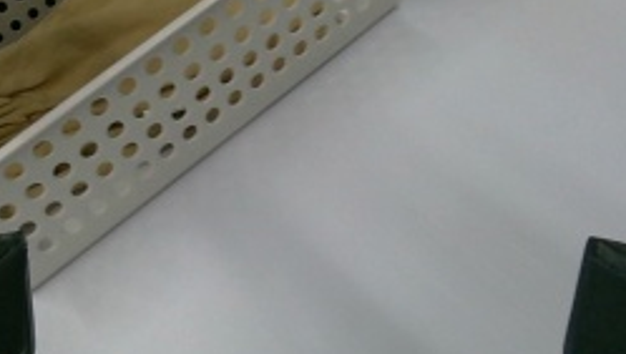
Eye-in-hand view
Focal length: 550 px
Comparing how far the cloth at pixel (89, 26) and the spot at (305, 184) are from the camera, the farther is the cloth at pixel (89, 26).
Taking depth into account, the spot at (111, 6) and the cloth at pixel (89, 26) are 2.2 centimetres apart.
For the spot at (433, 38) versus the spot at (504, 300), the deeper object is the spot at (433, 38).
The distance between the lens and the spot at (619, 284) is 8.1 centimetres.
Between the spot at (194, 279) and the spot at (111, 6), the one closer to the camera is the spot at (194, 279).
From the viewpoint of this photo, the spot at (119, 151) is 24.8 centimetres away.
